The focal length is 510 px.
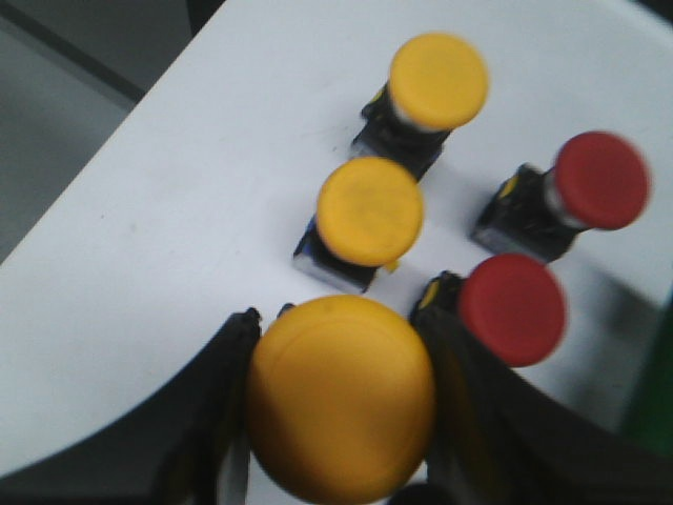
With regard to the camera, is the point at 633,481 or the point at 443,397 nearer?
the point at 633,481

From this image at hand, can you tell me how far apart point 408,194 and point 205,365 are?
0.347 ft

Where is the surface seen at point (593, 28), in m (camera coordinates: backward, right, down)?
(-0.304, 0.150, -0.117)

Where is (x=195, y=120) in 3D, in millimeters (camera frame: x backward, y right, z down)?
(-256, -70, -54)

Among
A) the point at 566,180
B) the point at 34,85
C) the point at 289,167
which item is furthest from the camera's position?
the point at 34,85

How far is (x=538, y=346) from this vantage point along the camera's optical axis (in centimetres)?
17.2

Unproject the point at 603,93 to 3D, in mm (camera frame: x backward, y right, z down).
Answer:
(-294, 150, -77)

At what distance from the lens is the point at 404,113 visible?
7.60 inches

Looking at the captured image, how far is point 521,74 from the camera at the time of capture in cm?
29.0

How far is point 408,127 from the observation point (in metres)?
0.204

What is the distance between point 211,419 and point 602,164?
6.78 inches

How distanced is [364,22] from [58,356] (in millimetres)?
223

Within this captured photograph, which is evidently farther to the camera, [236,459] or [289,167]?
[289,167]

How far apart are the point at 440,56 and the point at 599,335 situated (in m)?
0.161

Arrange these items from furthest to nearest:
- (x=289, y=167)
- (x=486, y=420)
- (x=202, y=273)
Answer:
(x=289, y=167) → (x=202, y=273) → (x=486, y=420)

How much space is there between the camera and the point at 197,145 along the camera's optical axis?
25.2cm

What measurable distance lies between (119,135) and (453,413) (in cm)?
21.1

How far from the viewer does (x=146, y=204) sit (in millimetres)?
241

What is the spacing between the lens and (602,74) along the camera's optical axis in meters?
0.298

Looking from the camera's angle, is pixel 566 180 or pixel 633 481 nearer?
pixel 633 481

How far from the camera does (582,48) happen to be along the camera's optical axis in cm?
30.0

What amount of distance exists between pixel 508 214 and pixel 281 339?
151 mm

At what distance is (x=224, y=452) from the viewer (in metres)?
0.088
